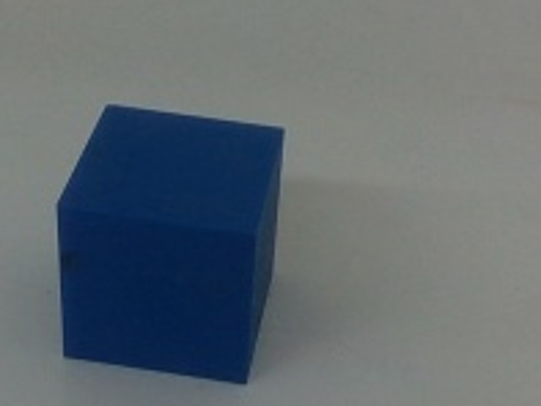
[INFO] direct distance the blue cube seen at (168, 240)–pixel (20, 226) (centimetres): 9
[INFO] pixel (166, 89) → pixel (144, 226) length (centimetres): 16
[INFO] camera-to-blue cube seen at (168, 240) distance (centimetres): 30
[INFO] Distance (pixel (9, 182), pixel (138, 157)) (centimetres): 9
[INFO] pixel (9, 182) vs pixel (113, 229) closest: pixel (113, 229)
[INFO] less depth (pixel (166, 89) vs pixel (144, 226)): pixel (144, 226)
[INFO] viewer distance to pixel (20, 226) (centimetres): 37
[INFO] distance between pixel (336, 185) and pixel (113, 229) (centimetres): 12
